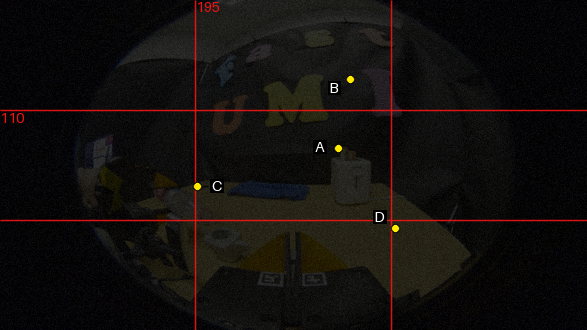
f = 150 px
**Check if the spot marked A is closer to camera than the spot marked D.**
No.

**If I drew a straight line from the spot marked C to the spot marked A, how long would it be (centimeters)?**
86.8

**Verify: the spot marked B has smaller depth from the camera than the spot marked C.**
Yes.

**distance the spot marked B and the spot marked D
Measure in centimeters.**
73.2

